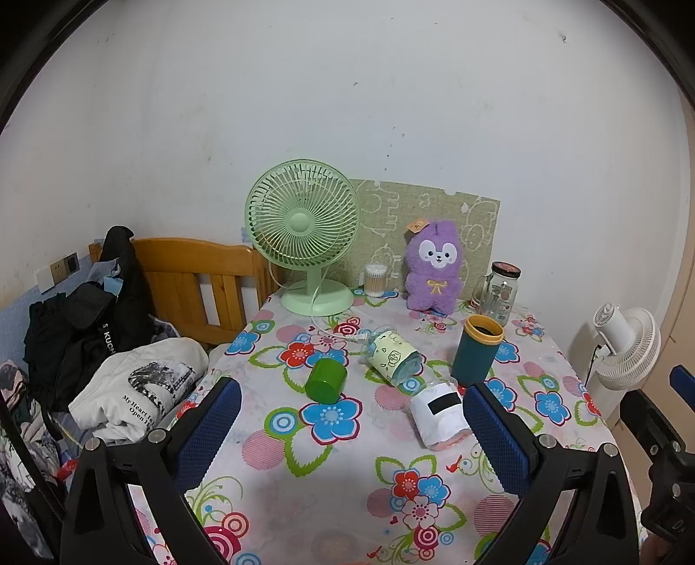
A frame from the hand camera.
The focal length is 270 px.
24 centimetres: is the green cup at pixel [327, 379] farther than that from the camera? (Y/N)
Y.

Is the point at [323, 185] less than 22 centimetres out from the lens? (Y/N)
N.

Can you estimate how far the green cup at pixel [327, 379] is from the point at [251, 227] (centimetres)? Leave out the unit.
32.0

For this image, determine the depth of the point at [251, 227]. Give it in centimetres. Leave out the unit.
47.5

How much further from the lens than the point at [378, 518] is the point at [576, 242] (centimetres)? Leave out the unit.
36.5

